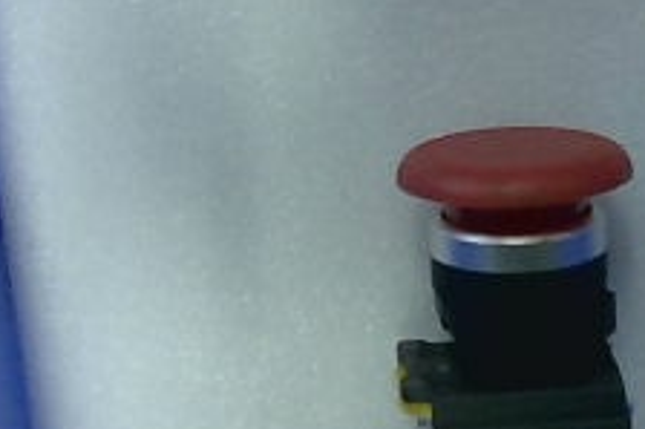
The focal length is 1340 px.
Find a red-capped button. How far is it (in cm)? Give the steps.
Pixel: (508, 177)
Endpoints: (398, 179), (626, 179)
Apparent size = 626 - 398 = 228 px
True size ~ 3.6 cm
Depth = focal length * true size / apparent size = 1340 * 3.6 / 228 = 21.2 cm
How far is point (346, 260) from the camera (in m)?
0.241
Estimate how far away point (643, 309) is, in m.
0.244
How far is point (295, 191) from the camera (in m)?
0.239
